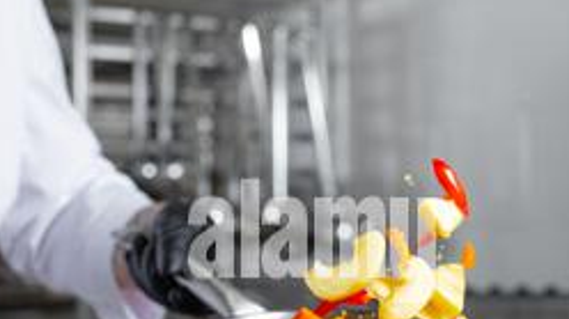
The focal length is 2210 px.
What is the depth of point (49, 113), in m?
2.308
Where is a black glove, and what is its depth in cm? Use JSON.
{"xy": [166, 260], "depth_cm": 193.0}
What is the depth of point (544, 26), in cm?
325.4
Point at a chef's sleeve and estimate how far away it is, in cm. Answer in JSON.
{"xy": [67, 191], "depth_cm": 229.1}
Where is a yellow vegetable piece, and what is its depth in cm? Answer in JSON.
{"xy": [349, 269], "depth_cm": 166.4}
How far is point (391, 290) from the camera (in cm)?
163.3
